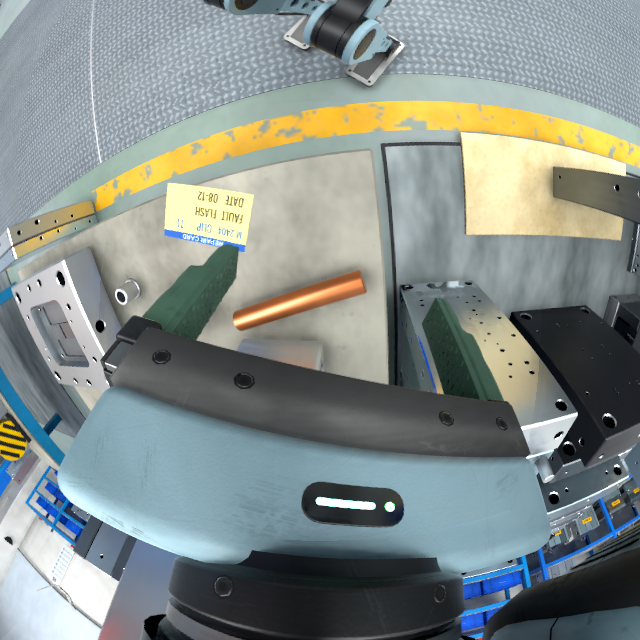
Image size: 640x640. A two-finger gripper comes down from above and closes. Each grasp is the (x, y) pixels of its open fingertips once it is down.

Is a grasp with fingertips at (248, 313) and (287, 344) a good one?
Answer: No

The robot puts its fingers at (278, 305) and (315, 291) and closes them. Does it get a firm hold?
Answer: No

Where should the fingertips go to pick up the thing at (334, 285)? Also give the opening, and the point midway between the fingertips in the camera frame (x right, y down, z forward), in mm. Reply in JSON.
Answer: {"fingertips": [[289, 281], [304, 314]], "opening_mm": 49, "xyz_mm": [-30, -28, 363]}

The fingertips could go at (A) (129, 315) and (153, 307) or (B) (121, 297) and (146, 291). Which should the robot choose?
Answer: B

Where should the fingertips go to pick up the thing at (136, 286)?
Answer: [[126, 275], [136, 302]]

